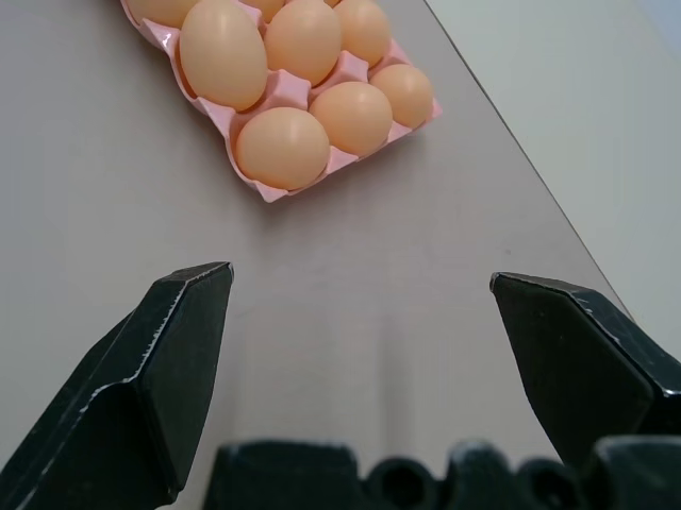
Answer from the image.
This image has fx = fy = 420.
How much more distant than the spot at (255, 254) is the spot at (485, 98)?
12.9 cm.
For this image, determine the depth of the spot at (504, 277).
9.5 cm.
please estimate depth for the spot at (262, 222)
20.7 cm.
